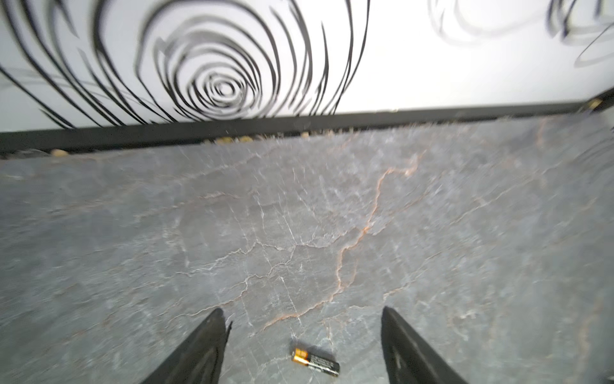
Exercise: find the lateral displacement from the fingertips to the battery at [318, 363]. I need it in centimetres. right: 1.4
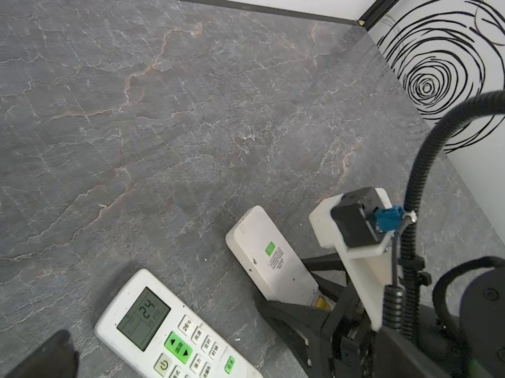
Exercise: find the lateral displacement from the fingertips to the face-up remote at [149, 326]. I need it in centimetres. left: 5.7
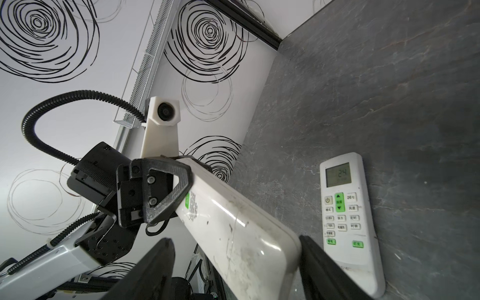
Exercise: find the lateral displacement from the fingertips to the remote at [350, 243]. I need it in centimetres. right: 13.0
